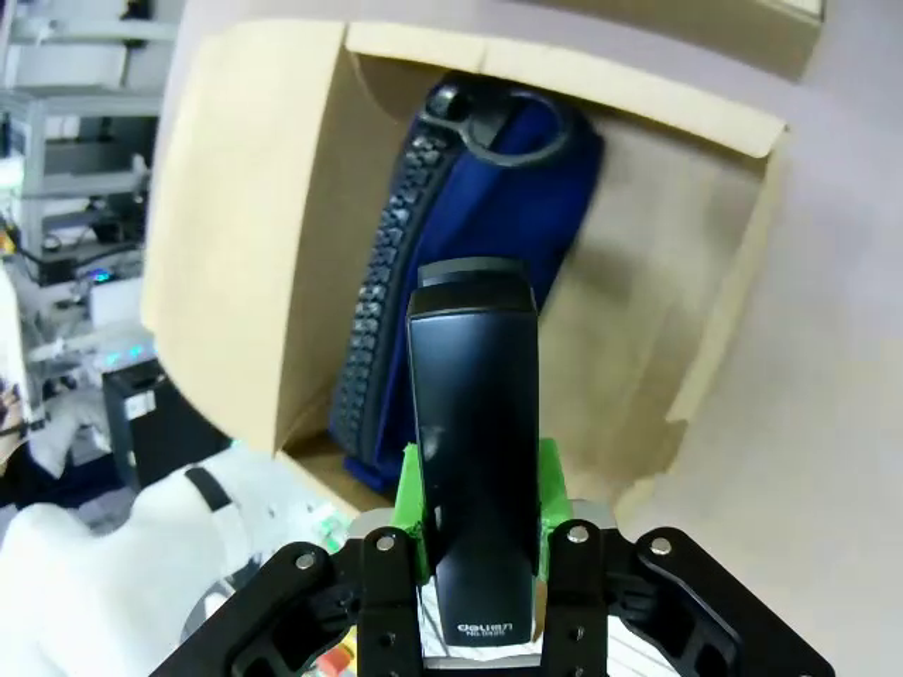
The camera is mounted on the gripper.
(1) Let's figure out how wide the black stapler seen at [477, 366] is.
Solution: 26mm or so.
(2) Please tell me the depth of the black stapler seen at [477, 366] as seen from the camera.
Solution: Roughly 106mm.
